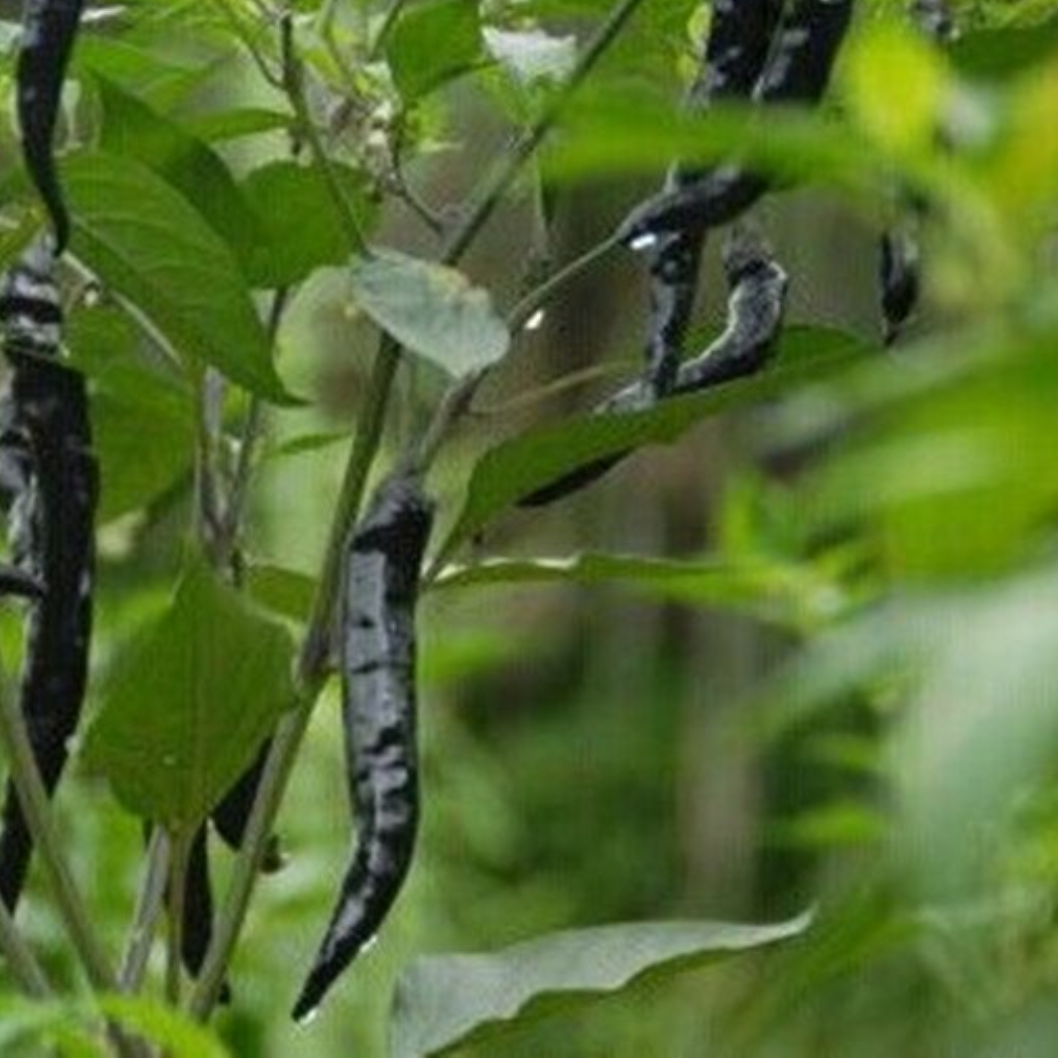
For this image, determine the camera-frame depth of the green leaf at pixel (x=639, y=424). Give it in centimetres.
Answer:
About 103.0 cm
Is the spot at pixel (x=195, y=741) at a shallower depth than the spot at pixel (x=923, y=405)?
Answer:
No
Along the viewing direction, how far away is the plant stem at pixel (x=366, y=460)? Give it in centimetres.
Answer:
About 104.4 cm
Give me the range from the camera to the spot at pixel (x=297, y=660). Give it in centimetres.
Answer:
About 107.3 cm
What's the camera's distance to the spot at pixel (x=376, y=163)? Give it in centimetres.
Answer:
About 106.9 cm
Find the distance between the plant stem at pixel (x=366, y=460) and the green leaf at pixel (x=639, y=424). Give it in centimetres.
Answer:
About 4.7 cm
